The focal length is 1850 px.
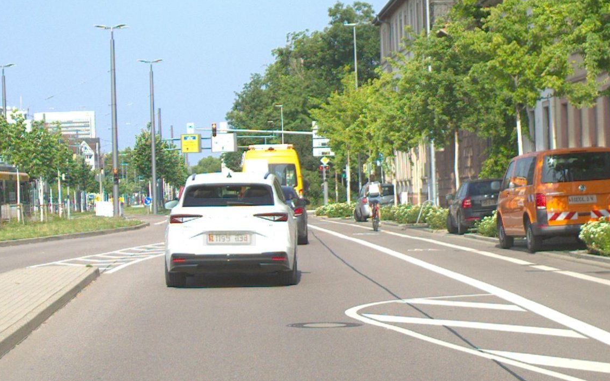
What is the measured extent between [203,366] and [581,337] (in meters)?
4.38

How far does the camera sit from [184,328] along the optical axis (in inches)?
761

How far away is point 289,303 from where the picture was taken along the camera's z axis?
912 inches

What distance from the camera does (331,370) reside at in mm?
15163

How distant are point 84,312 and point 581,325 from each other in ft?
19.6

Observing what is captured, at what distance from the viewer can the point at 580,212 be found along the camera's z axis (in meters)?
35.7

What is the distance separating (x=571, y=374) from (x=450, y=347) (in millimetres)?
2309

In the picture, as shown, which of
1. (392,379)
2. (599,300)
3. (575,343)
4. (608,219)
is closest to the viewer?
(392,379)

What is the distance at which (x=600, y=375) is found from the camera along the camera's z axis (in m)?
14.8

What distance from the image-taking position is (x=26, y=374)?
14.8 m

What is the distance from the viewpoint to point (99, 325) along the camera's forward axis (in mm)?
20007

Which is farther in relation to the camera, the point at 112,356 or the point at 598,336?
the point at 598,336

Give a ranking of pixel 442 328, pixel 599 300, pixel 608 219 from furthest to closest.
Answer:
pixel 608 219, pixel 599 300, pixel 442 328

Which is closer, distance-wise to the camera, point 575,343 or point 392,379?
point 392,379

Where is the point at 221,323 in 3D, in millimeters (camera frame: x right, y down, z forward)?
(-899, 1430, 20038)

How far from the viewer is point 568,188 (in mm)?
35725

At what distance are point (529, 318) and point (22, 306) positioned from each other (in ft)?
19.0

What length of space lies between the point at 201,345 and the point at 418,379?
3583mm

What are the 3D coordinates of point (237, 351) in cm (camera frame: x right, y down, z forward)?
(-62, 145, 1686)

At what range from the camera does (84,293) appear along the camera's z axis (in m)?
23.4

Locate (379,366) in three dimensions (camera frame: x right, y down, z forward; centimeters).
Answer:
(61, 144, 1535)

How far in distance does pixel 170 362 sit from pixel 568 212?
68.6ft
